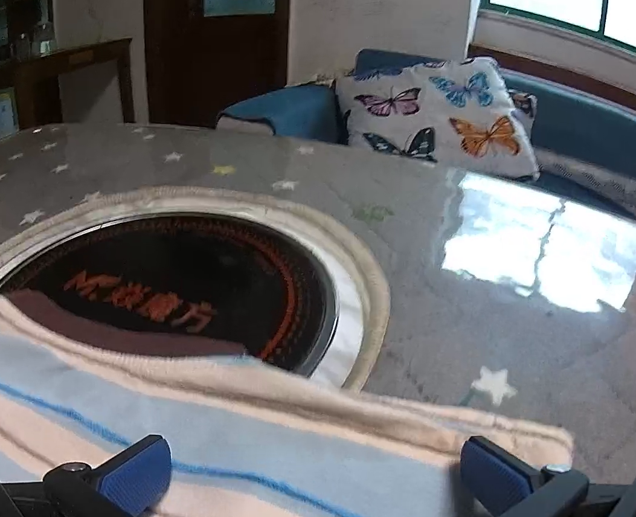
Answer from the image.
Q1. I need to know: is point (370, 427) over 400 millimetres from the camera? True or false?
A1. False

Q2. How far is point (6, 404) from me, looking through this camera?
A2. 16.8 centimetres

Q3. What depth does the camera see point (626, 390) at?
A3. 19.7 centimetres

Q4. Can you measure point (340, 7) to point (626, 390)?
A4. 197.1 centimetres

